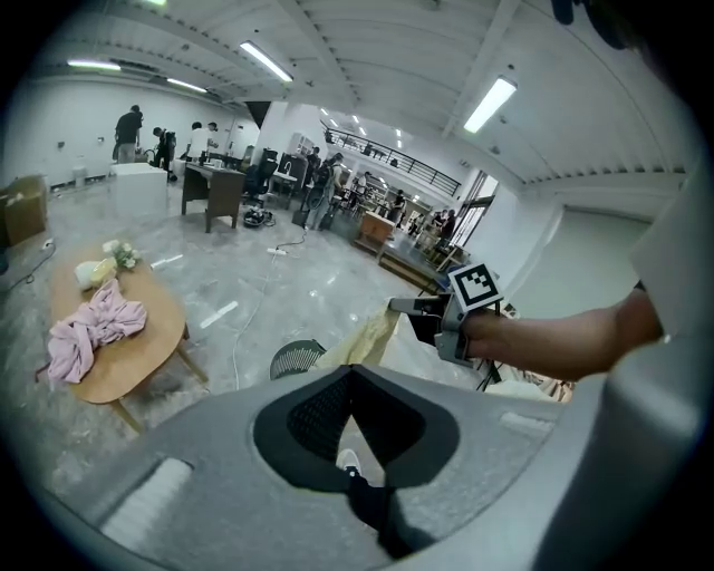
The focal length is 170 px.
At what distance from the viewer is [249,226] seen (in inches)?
87.86

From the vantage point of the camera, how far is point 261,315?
1160 mm

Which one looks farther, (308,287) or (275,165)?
(275,165)

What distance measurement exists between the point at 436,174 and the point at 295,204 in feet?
13.009

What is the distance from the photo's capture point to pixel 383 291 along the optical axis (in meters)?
2.290

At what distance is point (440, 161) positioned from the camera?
3.816 m

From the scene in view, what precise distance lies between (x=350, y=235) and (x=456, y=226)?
330.7 cm

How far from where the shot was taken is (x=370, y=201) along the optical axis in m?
4.295

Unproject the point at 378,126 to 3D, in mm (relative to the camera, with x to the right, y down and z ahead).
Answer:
(699, -4371, 3675)

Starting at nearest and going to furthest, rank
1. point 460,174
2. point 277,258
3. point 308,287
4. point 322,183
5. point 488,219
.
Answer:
point 308,287 < point 277,258 < point 322,183 < point 488,219 < point 460,174

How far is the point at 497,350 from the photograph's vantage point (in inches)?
7.97

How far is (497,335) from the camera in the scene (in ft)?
0.665

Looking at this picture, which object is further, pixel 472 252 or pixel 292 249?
pixel 472 252

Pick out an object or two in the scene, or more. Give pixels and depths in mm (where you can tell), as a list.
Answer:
- basket (292, 359): 835 mm
- yellow cloth (363, 344)

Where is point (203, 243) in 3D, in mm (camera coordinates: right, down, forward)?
(-1656, -436, 1477)

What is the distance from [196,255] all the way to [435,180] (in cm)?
549.7

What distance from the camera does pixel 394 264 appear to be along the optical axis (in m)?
3.159

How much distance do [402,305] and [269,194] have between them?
450.1 centimetres
